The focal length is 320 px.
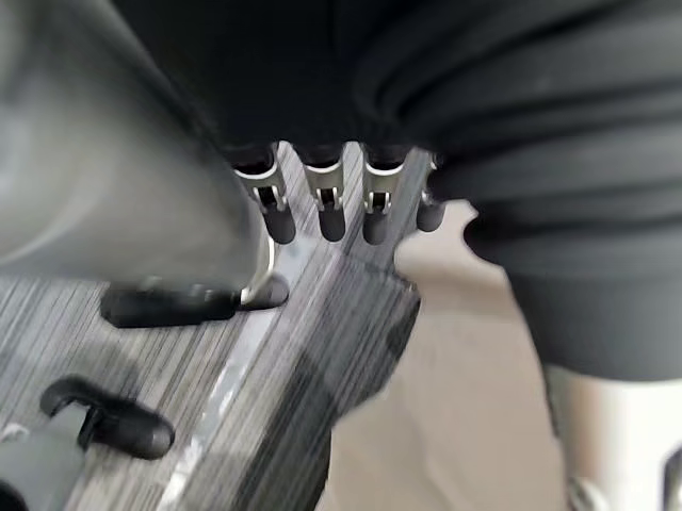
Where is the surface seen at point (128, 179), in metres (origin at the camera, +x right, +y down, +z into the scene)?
(-0.100, -0.039, 0.146)

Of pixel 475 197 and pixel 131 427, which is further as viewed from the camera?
pixel 131 427

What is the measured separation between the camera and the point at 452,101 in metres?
0.055

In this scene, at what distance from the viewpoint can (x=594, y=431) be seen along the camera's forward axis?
2.59 inches

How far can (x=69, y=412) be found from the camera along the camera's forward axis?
0.465 m

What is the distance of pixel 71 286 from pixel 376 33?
64.5cm

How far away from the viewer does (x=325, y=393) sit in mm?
585

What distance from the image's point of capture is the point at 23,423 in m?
0.501

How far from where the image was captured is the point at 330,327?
58.7 cm

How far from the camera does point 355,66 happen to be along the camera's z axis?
61 millimetres

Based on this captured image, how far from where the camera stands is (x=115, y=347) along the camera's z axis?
1.724 feet

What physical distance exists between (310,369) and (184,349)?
0.216m

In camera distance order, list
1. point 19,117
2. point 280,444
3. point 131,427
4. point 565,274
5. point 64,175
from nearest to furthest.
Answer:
point 565,274 → point 19,117 → point 64,175 → point 131,427 → point 280,444

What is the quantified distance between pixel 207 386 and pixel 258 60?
1.945ft

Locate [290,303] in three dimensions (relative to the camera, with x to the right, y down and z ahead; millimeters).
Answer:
(-107, 69, 577)

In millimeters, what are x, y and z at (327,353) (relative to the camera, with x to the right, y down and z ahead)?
(-40, 161, 585)

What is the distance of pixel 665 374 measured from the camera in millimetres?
56

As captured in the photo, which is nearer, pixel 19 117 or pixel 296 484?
pixel 19 117

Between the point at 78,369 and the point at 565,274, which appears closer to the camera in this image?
the point at 565,274

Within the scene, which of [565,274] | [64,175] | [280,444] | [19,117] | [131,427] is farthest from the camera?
[280,444]

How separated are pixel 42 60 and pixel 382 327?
56.0 cm

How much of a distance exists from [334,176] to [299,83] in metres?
0.073

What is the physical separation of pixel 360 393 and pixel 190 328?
0.324 metres
